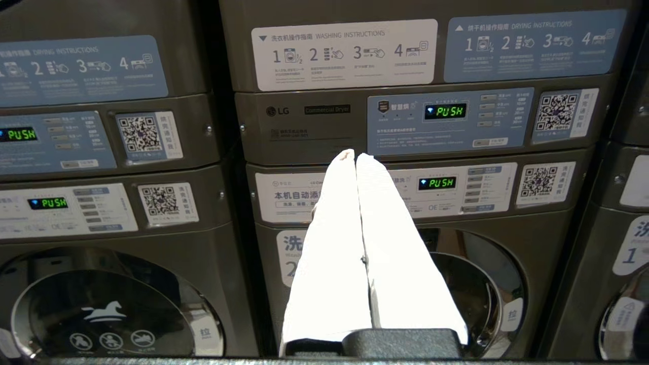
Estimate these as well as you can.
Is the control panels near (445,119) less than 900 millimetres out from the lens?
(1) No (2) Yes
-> (2) Yes
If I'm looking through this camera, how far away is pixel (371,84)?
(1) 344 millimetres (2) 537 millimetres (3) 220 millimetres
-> (2) 537 millimetres
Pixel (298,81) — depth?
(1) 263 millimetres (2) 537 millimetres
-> (2) 537 millimetres
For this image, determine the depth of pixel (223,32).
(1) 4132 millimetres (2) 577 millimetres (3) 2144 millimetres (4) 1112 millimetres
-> (2) 577 millimetres
